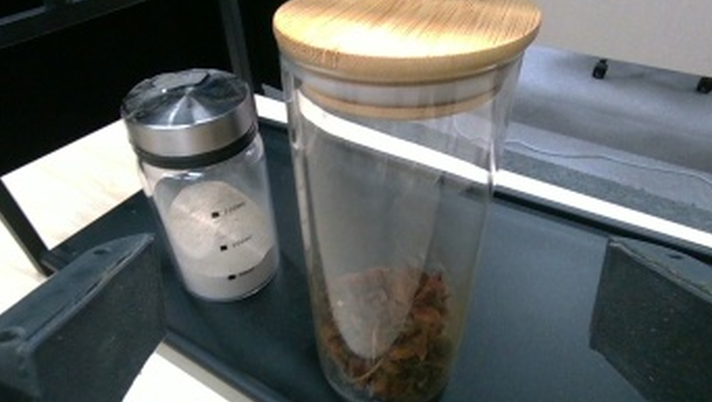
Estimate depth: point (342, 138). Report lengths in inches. Its depth is about 4.5 inches.
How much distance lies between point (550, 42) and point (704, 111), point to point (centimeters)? I get 83.3 centimeters.
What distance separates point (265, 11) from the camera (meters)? 1.172 meters.
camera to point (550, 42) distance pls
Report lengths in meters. That's 1.373 meters.
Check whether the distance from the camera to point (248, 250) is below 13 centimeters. no
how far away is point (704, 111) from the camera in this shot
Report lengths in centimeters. Somewhere near 175.9 centimeters.
